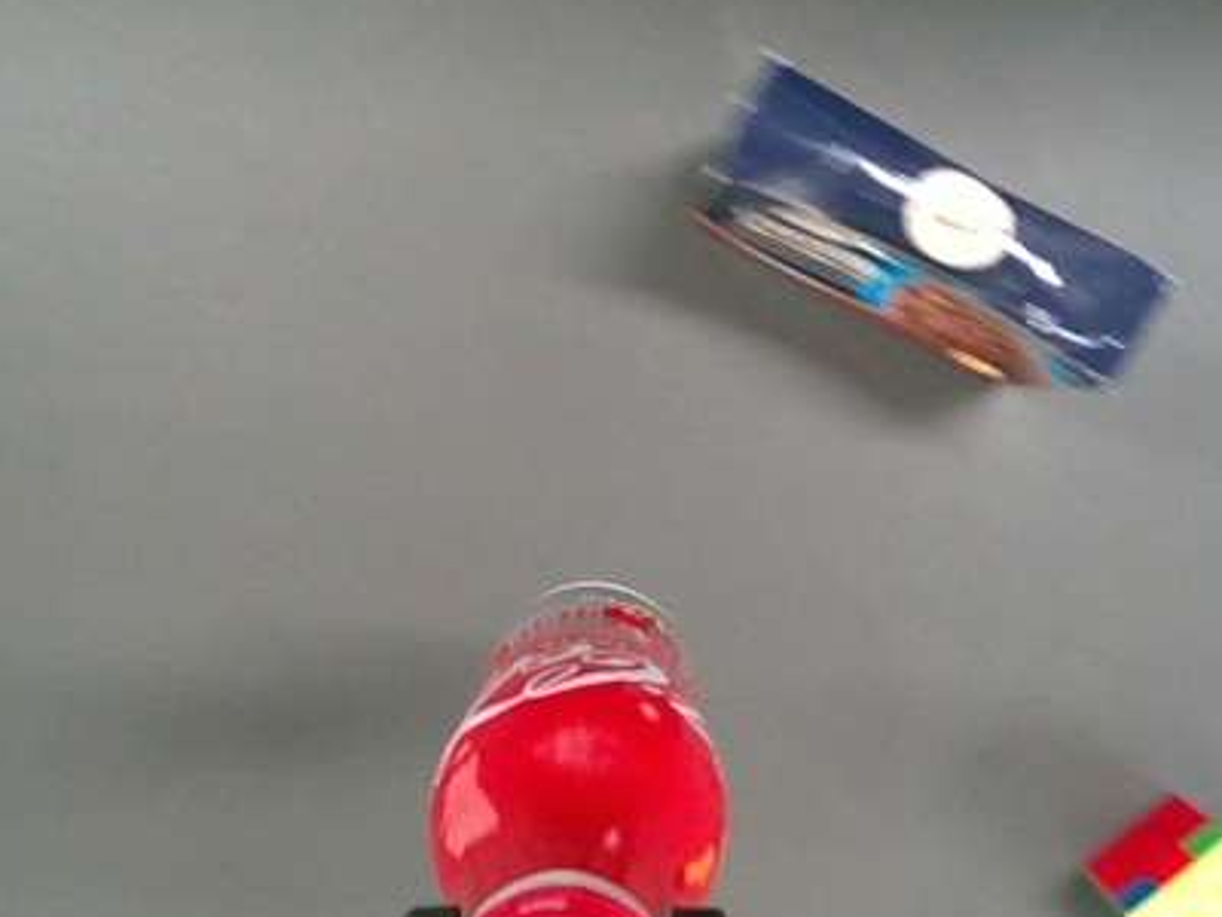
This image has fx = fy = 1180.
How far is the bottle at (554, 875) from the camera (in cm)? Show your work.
Real size ≈ 4.4 cm
Endpoints: (438, 875), (716, 875)
Size in pixels = 716 - 438 = 278 px
Distance from the camera = focal length × real size / size in pixels = 1180 × 4.4 / 278 = 18.7 cm
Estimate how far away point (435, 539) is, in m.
0.519
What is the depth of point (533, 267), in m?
0.502
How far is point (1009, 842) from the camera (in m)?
0.544
